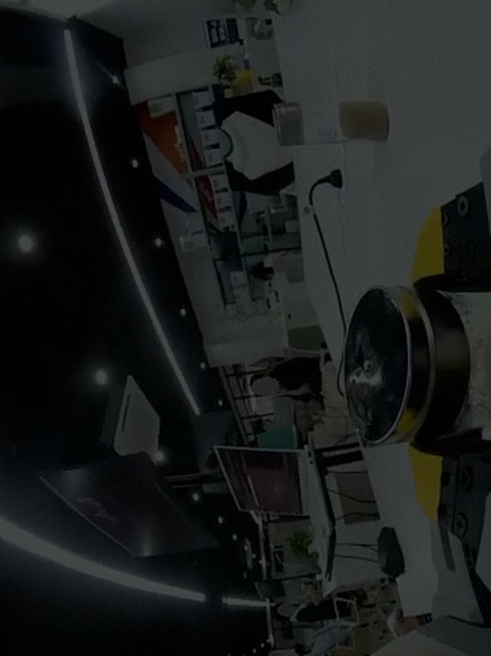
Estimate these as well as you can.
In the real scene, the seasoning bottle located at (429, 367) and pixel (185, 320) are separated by 613.9 cm, point to point.
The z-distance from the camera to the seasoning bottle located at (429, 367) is 7.8 cm.
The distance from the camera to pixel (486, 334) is 8.0 cm.
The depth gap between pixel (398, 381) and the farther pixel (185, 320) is 601.1 cm.
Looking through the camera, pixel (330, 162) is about 55.8 cm away.
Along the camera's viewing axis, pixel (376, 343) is 9.6 cm out.
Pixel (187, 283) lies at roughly 611.1 cm from the camera.
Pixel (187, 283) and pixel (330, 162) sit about 572.9 cm from each other.
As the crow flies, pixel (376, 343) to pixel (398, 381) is 1.7 cm.
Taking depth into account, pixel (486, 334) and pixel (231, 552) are 619.9 cm apart.
